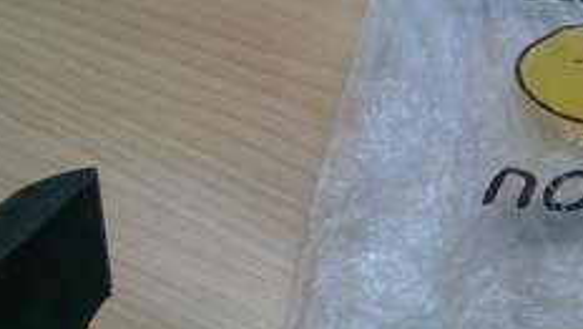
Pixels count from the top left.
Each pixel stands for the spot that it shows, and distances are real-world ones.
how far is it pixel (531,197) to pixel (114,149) 6 in
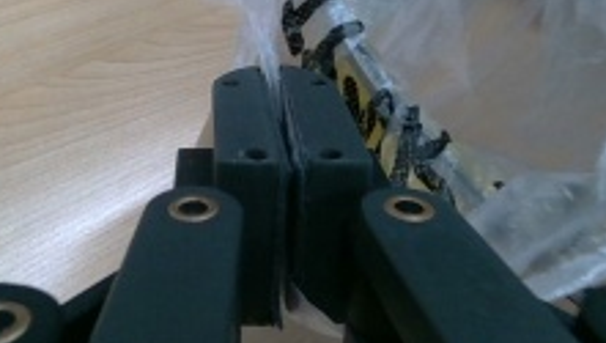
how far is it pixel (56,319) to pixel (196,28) 11 in
